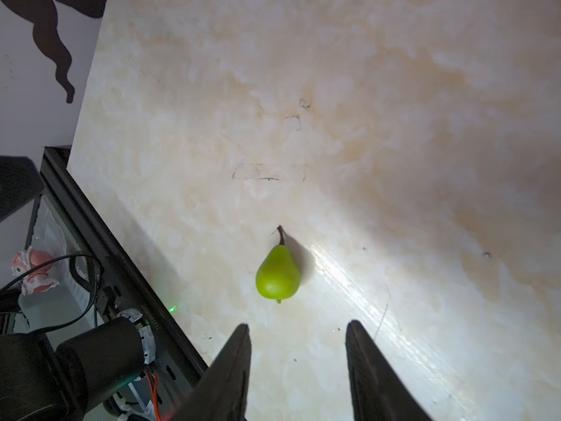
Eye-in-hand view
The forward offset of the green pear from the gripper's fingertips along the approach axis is 60 millimetres.
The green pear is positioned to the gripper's left.
